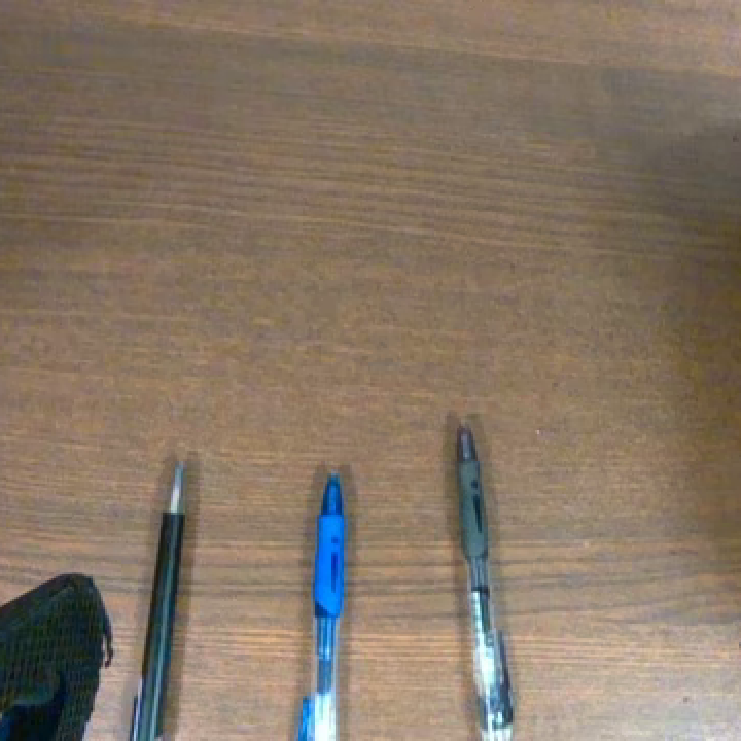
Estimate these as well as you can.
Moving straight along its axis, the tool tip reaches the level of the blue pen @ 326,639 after 4.9 inches.
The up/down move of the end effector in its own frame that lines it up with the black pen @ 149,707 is 6.4 inches down.
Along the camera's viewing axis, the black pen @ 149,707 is 10.3 inches out.
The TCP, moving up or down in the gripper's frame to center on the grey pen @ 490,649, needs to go 6.1 inches down.
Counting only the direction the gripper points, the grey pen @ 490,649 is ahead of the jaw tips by 5.0 inches.
